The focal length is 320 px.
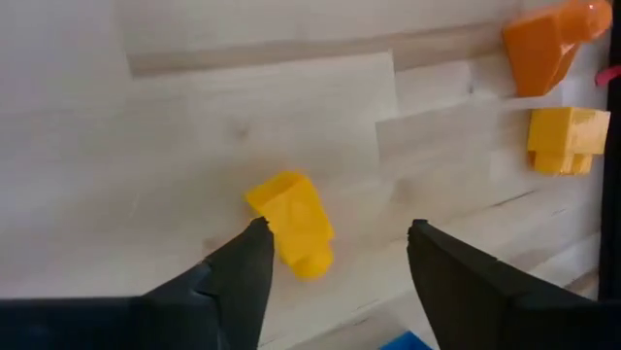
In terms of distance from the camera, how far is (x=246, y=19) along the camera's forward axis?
165 mm

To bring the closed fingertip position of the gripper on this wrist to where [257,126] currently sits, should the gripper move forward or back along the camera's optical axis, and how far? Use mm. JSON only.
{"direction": "forward", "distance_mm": 67}

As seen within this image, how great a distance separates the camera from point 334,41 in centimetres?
18.9

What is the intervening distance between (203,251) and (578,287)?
0.427 meters

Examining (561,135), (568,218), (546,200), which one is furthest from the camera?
(568,218)

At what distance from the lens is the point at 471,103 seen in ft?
0.806

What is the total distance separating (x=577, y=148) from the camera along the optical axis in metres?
0.263

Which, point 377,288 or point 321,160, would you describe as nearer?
point 321,160

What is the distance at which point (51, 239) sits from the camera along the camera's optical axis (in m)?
0.143

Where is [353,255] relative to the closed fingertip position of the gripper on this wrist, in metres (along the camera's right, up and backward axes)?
(0.018, -0.034, -0.108)

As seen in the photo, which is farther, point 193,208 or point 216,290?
point 193,208

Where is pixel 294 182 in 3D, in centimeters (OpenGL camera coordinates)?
(-1.0, -0.2, -16.1)

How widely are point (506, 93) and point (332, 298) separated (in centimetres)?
22.0

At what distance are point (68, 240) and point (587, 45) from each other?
44.1cm

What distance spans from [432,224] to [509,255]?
113 millimetres

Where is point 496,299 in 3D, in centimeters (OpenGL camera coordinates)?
(3.6, -2.4, -6.2)

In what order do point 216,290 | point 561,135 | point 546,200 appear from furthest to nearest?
1. point 546,200
2. point 561,135
3. point 216,290

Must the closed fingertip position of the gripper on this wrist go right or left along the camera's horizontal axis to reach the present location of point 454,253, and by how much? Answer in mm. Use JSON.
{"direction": "right", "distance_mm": 25}

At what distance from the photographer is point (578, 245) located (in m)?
0.351

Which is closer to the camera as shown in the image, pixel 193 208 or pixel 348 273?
pixel 193 208

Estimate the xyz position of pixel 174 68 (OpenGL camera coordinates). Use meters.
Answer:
(-0.069, 0.054, -0.154)

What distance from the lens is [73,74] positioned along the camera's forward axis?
0.138 m

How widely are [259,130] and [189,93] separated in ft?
0.133

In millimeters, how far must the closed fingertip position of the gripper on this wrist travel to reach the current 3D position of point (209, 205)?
91

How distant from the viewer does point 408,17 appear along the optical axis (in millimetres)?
209

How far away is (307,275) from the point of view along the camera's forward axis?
0.578 feet

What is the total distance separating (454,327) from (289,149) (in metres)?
0.132
